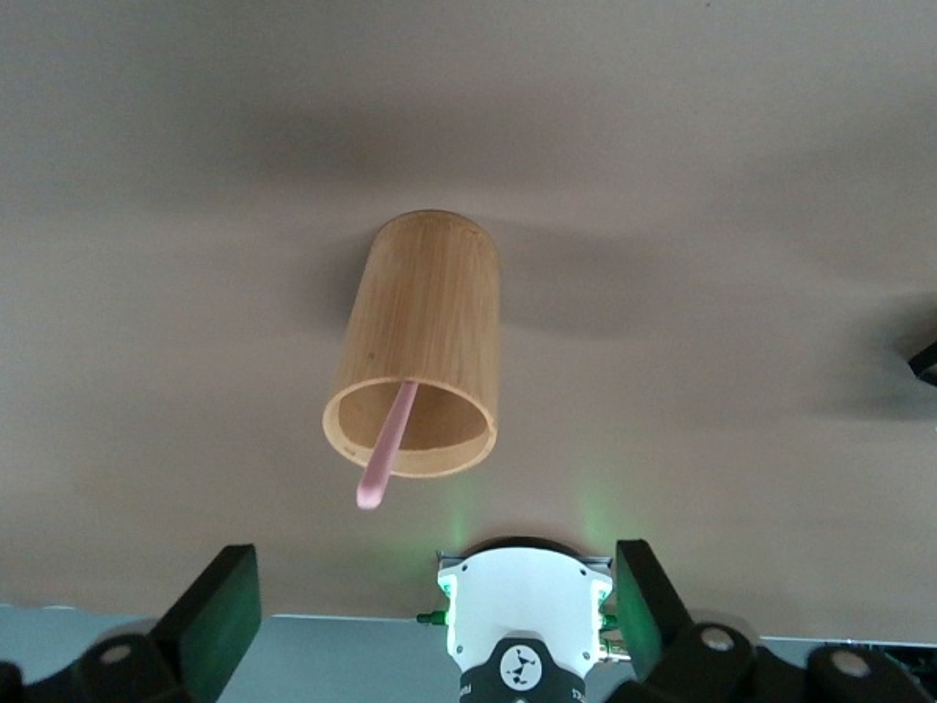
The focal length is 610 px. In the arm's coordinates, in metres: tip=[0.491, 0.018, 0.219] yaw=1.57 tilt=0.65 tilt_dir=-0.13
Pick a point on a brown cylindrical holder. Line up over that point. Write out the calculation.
Brown cylindrical holder: pixel (422, 325)
Where the gripper would land: (494, 158)
Offset right in the image ≈ -0.027 m
Offset up in the image ≈ -0.042 m
Image right, in the arm's axes = (cos(yaw), sin(yaw)) = (cos(1.57), sin(1.57)) = (0.001, 1.000)
Image up, in the arm's axes = (-sin(yaw), cos(yaw)) = (-1.000, 0.001)
Move = offset right × image right + offset up × image up = -0.027 × (0.001, 1.000) + (-0.042) × (-1.000, 0.001) = (0.042, -0.027) m
Target = tip + move = (0.491, 0.018) + (0.042, -0.027) = (0.533, -0.009) m
Length of the move = √(0.042² + (-0.027)²) = 0.050 m
Already lined up (within 0.02 m)? 0.050 ≥ 0.02, so no
